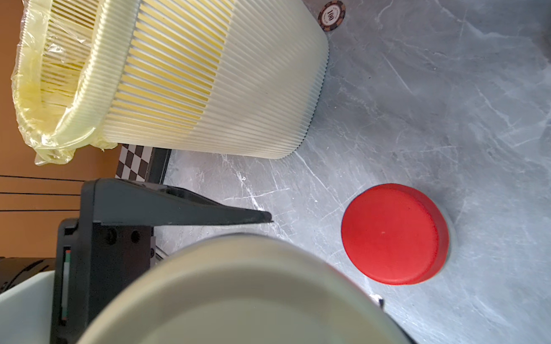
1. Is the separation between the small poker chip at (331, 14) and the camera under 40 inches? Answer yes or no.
Yes.
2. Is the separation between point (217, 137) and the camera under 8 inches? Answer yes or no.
No.
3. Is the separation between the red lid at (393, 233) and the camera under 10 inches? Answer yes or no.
Yes.
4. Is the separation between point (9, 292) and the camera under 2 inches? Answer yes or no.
No.
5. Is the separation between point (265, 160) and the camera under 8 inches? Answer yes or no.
No.
